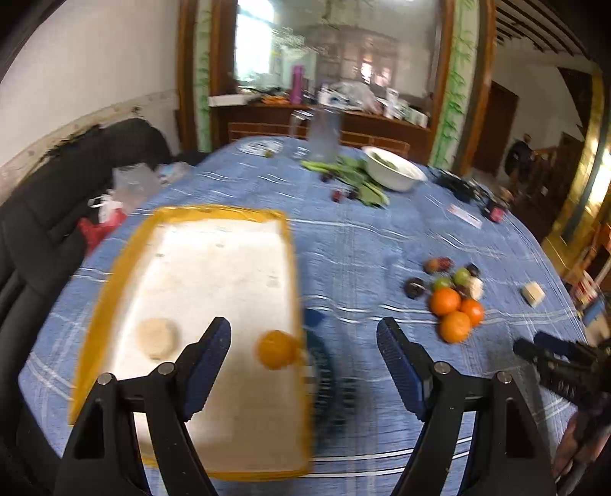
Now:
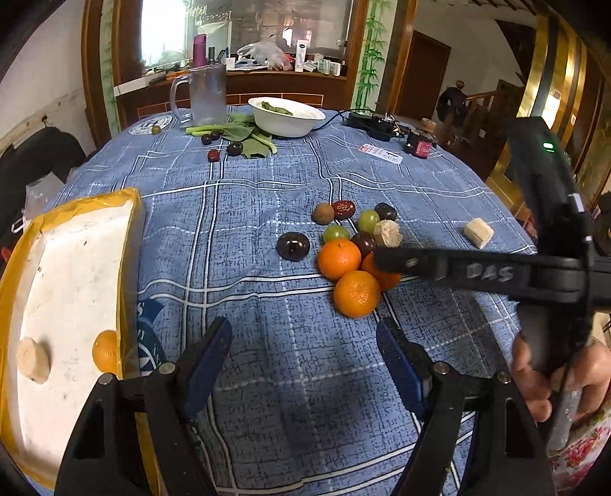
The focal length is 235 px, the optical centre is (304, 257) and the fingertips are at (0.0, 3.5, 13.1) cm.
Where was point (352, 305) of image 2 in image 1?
[453, 335]
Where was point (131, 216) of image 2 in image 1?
[283, 237]
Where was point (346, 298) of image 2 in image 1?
[450, 330]
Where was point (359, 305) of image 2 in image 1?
[458, 336]
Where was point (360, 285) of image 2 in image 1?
[461, 322]
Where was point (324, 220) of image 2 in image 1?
[432, 271]
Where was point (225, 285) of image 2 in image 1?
[368, 309]
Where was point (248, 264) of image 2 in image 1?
[383, 296]
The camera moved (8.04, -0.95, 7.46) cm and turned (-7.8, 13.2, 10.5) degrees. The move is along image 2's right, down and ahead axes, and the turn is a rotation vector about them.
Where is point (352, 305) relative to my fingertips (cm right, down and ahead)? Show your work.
Same point in image 1: (453, 335)
Lens distortion: too large to triangulate
Depth by eye ≈ 16.0 cm
Right of the camera ≈ 3.4 cm
Down from the camera ≈ 3.4 cm
From the fingertips = (right, down, depth) - fingertips = (3.4, 3.4, 16.0) - (0.0, 3.5, 13.1) = (3.4, -0.1, 2.9) cm
Between the fingers? no
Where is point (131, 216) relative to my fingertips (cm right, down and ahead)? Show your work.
Same point in image 1: (283, 237)
Lens distortion: too large to triangulate
Depth by eye ≈ 17.2 cm
Right of the camera ≈ -16.0 cm
Down from the camera ≈ -3.8 cm
From the fingertips = (right, down, depth) - fingertips = (-16.0, -3.8, 17.2) - (0.0, 3.5, 13.1) = (-16.0, -7.3, 4.1) cm
Between the fingers? no
